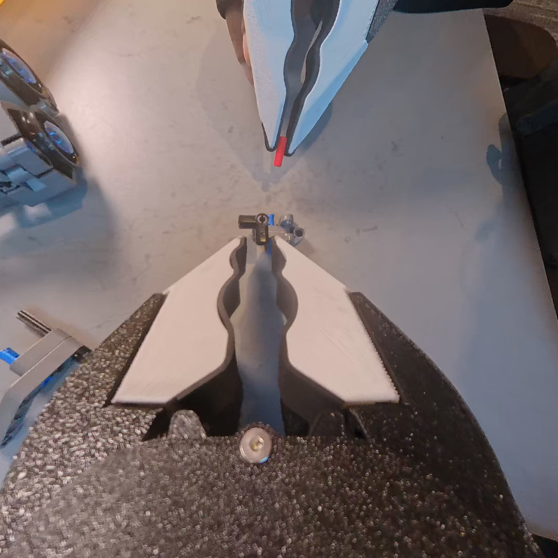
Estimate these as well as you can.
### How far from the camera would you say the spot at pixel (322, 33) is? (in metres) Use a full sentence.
From the viewpoint of this photo, the spot at pixel (322, 33) is 0.133 metres away.

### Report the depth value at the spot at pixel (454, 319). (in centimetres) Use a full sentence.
Along the camera's viewing axis, the spot at pixel (454, 319) is 18.1 centimetres out.

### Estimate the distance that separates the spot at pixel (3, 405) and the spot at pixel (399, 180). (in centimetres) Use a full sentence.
The actual distance between the spot at pixel (3, 405) and the spot at pixel (399, 180) is close to 24.7 centimetres.

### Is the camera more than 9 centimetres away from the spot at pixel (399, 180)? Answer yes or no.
Yes.

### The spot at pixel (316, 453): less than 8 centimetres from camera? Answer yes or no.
Yes.

